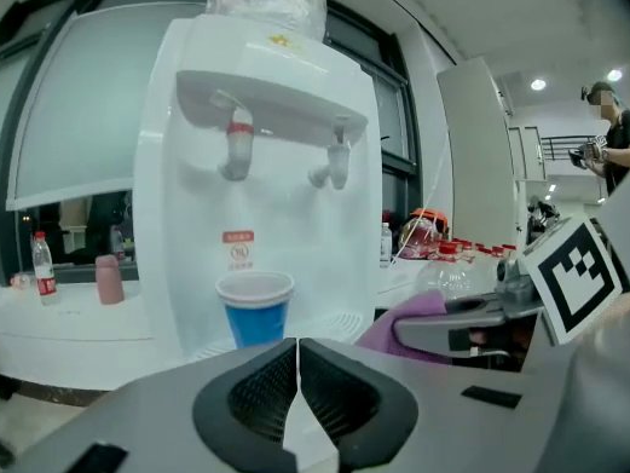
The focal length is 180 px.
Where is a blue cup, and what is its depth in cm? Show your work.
Position in the image: (254, 309)
Edge pixels: (225, 309), (287, 309)
Size in the image = 287 - 225 = 62 px
True size ≈ 5.3 cm
Depth = focal length · true size / size in the image = 180 · 5.3 / 62 = 15.4 cm
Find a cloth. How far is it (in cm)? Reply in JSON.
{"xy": [414, 311], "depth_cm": 15.4}
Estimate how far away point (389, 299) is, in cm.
77.5
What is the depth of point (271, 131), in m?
0.194
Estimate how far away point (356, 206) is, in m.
0.250
